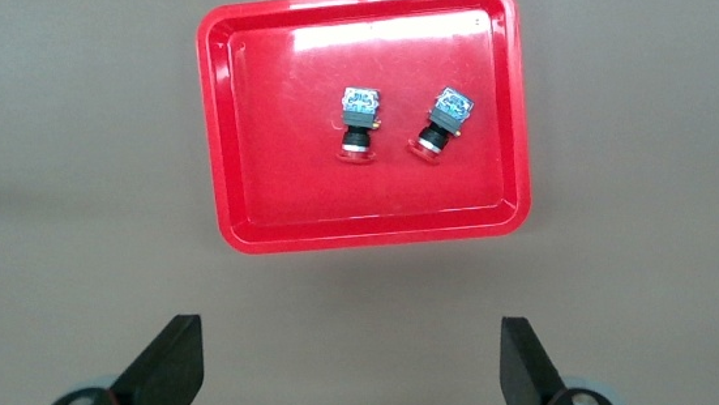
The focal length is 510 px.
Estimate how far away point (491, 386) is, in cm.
57.7
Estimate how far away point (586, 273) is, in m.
0.559
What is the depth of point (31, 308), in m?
0.594
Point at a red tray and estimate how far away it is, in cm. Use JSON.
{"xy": [278, 59], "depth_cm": 55.1}
